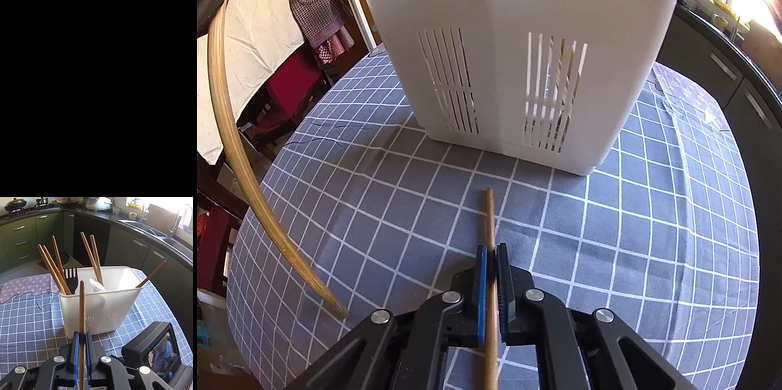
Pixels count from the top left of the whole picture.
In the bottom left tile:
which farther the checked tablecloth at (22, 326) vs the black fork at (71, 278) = checked tablecloth
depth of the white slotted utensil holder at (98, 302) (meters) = 0.193
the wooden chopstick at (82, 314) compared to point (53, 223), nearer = wooden chopstick at (82, 314)
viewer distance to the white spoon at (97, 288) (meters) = 0.188
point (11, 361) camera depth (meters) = 0.207
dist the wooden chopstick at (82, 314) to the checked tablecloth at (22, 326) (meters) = 0.254
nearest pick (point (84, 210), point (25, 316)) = point (25, 316)
